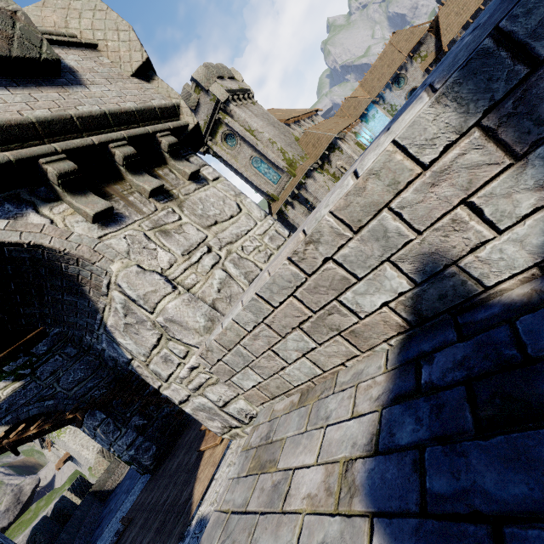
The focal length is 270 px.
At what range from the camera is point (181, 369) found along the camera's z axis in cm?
391

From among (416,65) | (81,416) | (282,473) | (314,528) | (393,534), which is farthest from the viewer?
(416,65)

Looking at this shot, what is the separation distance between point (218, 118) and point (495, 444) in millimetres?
32403

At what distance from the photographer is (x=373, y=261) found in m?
1.66

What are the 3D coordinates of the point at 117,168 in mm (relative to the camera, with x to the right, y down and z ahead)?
(-2371, -1587, 4180)

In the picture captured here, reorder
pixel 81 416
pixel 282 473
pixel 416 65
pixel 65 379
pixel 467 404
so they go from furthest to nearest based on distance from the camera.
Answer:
pixel 416 65, pixel 65 379, pixel 81 416, pixel 282 473, pixel 467 404

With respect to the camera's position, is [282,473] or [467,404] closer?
[467,404]

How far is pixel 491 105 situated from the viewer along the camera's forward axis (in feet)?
3.59

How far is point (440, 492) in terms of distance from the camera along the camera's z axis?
1.06 metres

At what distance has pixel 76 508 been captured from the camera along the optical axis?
12422 millimetres

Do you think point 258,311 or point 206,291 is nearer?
point 258,311

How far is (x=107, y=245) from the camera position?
11.2ft

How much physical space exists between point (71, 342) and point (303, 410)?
10.1 m

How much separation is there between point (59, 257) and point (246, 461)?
3052mm

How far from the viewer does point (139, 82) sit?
17.2ft

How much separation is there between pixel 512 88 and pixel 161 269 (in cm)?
363

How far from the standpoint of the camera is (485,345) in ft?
4.40

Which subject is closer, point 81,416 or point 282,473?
point 282,473

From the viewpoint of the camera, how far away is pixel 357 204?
151cm

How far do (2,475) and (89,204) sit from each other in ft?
361

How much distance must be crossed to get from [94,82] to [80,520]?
1578cm

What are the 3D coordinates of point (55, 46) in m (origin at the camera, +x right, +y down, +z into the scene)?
(-3.59, -3.74, 4.51)

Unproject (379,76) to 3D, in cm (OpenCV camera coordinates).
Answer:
(1511, -2741, 3822)
